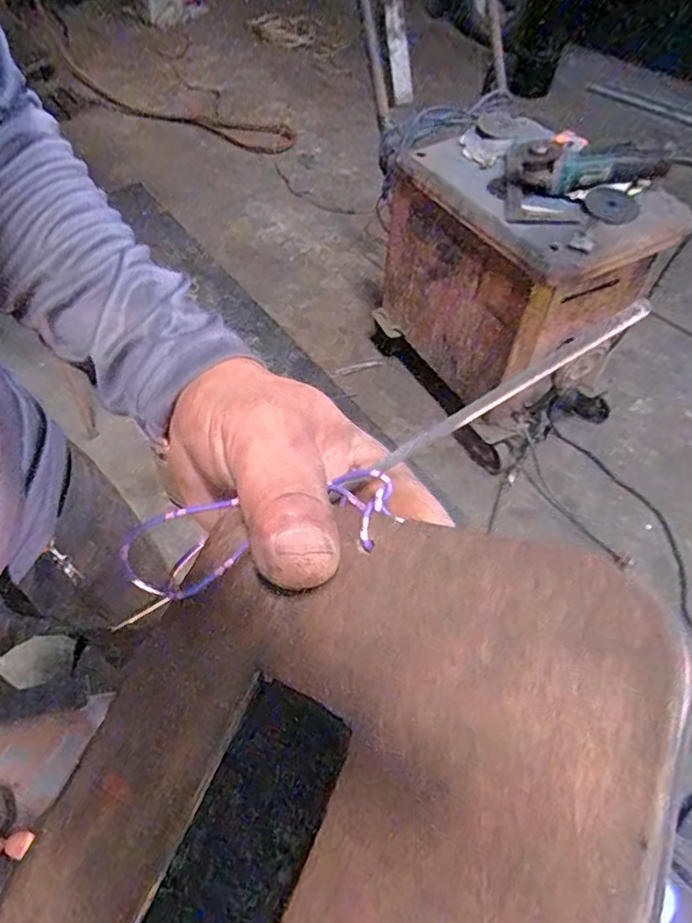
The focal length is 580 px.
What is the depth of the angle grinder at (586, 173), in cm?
119.6
